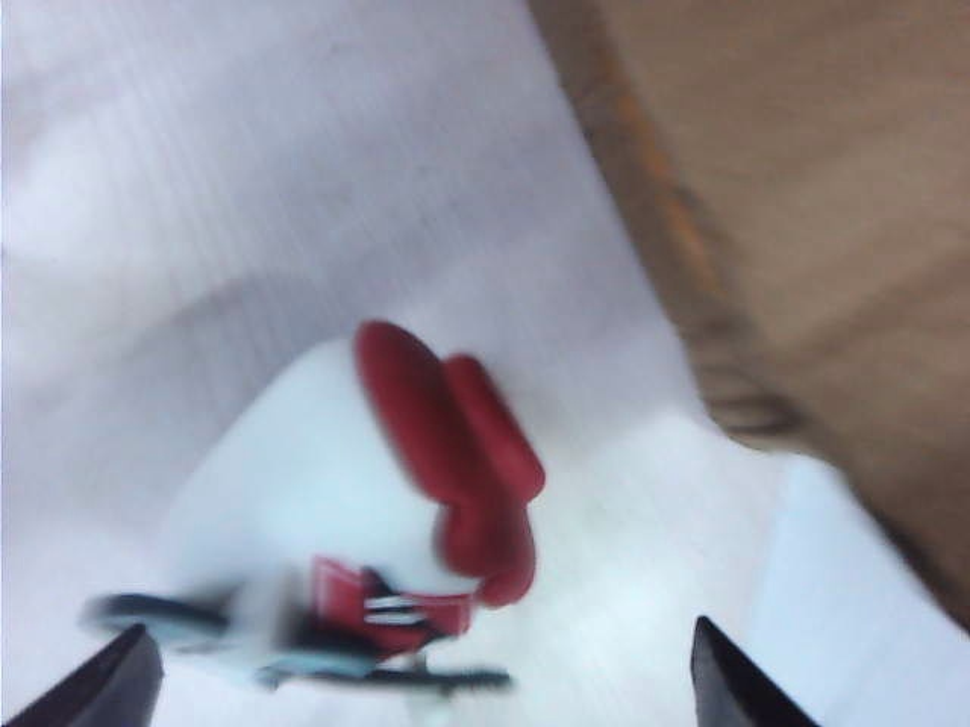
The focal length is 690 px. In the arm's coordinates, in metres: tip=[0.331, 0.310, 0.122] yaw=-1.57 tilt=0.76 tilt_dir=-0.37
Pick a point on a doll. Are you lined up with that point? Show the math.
Doll: at (356, 515)
Spot straight below the gripper: (399, 598)
Offset right in the image ≈ -0.008 m
Offset up in the image ≈ 0.013 m
Image right, in the arm's axes = (cos(yaw), sin(yaw)) = (cos(-1.57), sin(-1.57)) = (0.001, -1.000)
Image up, in the arm's axes = (-sin(yaw), cos(yaw)) = (1.000, 0.001)
Move = offset right * image right + offset up * image up = -0.008 * (0.001, -1.000) + 0.013 * (1.000, 0.001) = (0.013, 0.008) m
New position = tip + move = (0.331, 0.310) + (0.013, 0.008) = (0.344, 0.318) m
Length of the move = sqrt(0.013^2 + 0.008^2) = 0.015 m
Lined up (within 0.02 m)? 0.015 < 0.02, so yes
